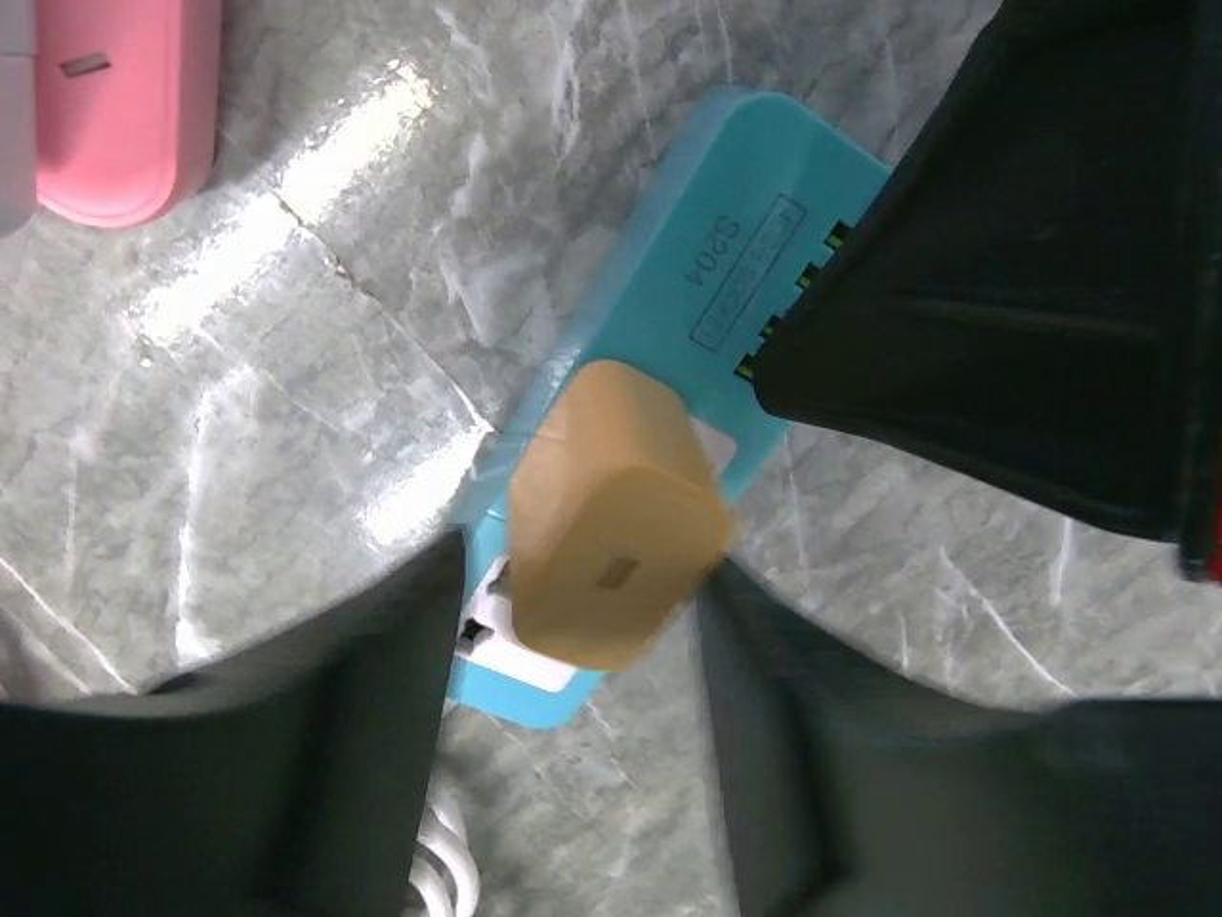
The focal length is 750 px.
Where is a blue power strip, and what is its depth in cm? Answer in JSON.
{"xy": [736, 247], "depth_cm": 14.5}
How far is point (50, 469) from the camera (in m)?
0.188
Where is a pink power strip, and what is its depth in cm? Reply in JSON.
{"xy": [113, 96], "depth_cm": 12.5}
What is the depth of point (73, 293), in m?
0.169
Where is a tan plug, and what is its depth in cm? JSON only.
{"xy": [611, 511], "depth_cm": 11.9}
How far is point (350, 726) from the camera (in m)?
0.081
